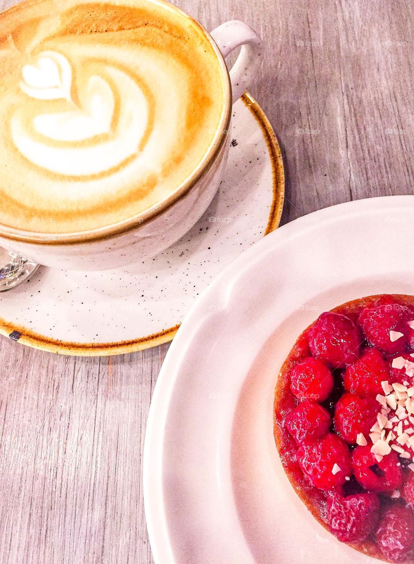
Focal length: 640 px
<question>How far away does pixel column 7, row 312 sit from the point where this was shot?</question>
<answer>26.1cm</answer>
<question>Depth estimate for pixel column 91, row 287, please.</question>
<answer>26.8cm</answer>
<question>Work out how far the raspberry at pixel column 325, row 461 is from the camera's viewpoint.</question>
<answer>23.4cm</answer>
<question>camera distance: pixel column 304, row 147 less than pixel column 365, row 454? Return a boolean.</question>
<answer>False</answer>
<question>Quick check: how far is the raspberry at pixel column 325, row 461 from the cup handle at pixel column 246, row 56?</question>
<answer>15.9cm</answer>
<question>Estimate the camera's range to the cup handle at pixel column 246, row 56.</question>
<answer>25.5cm</answer>
<question>What is the true 3D distance from pixel column 7, row 312 to pixel column 91, row 287?</question>
<answer>3.5cm</answer>
